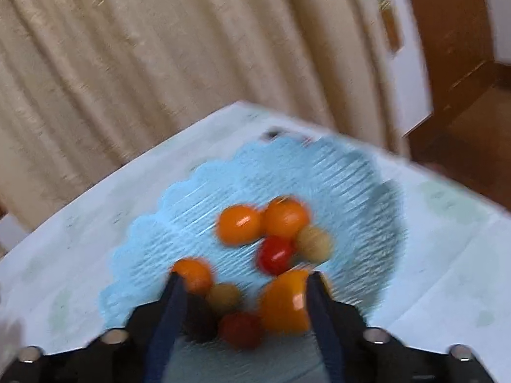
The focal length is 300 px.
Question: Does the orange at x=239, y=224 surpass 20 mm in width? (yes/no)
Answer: yes

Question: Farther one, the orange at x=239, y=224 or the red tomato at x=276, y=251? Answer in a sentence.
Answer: Of the orange at x=239, y=224 and the red tomato at x=276, y=251, the one farther from the camera is the orange.

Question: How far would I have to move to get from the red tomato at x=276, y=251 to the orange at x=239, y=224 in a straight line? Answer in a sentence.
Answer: From the red tomato at x=276, y=251 to the orange at x=239, y=224 it is 46 mm.

